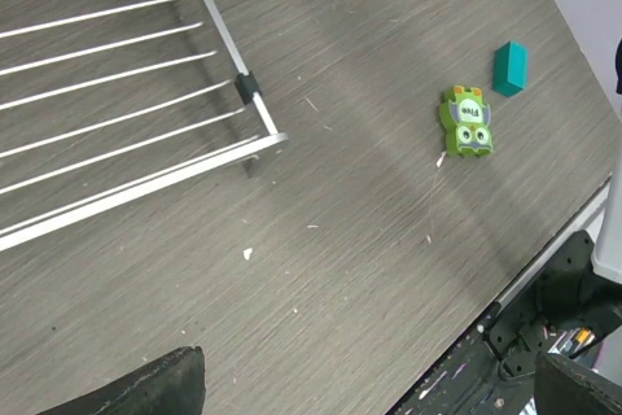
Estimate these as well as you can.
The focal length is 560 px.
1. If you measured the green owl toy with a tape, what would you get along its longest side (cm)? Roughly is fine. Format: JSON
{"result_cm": 7}
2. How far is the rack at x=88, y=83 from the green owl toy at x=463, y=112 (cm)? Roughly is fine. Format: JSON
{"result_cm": 35}
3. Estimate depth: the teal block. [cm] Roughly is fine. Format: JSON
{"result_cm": 61}
